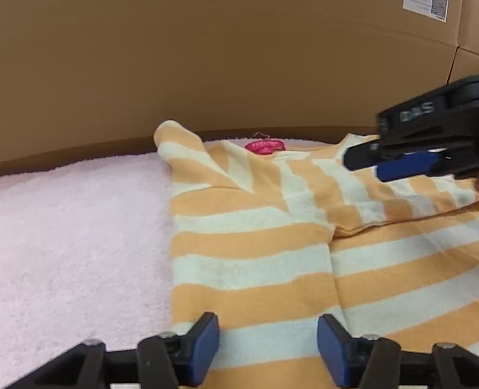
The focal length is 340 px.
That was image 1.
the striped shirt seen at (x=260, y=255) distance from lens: 208 millimetres
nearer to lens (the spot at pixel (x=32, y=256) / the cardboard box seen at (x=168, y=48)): the spot at pixel (x=32, y=256)
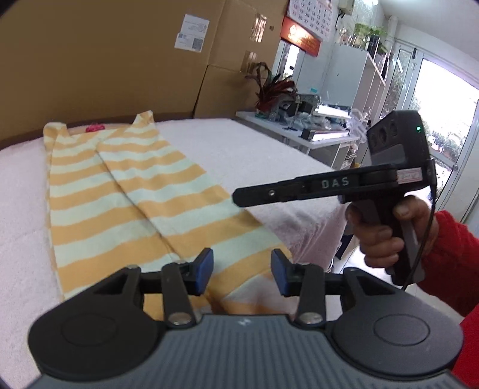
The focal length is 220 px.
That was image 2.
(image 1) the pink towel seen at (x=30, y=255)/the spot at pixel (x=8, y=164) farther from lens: the spot at pixel (x=8, y=164)
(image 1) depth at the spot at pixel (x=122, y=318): 173 millimetres
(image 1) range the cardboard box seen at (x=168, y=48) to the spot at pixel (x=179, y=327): 286 millimetres
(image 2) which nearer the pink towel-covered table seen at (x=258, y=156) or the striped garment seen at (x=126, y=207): the striped garment
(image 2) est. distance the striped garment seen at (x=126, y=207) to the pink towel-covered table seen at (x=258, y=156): 279 millimetres
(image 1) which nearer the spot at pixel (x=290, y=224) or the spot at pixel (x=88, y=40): the spot at pixel (x=290, y=224)
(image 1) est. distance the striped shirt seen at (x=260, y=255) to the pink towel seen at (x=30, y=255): 173 millimetres
